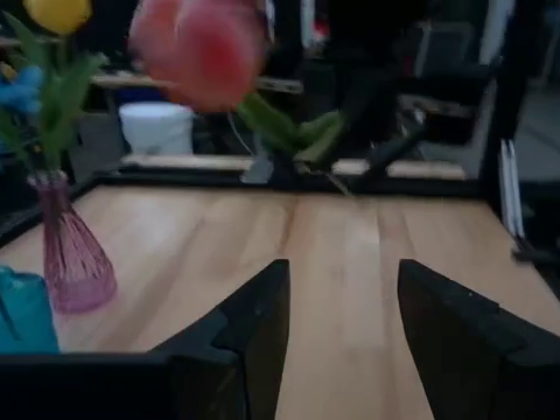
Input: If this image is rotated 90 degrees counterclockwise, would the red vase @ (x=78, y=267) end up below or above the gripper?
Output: Below
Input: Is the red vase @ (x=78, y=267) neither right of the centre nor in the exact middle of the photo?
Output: Yes
